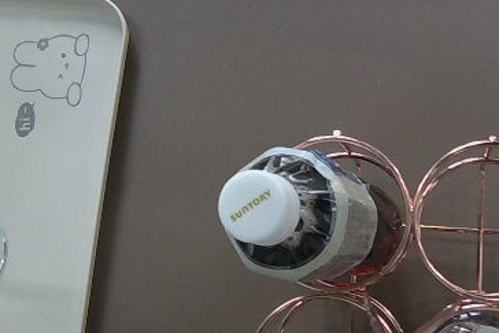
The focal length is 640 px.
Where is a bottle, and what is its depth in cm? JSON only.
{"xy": [294, 241], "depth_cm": 29.6}
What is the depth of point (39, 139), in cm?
50.7
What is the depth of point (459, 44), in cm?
48.6
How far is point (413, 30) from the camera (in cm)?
49.1
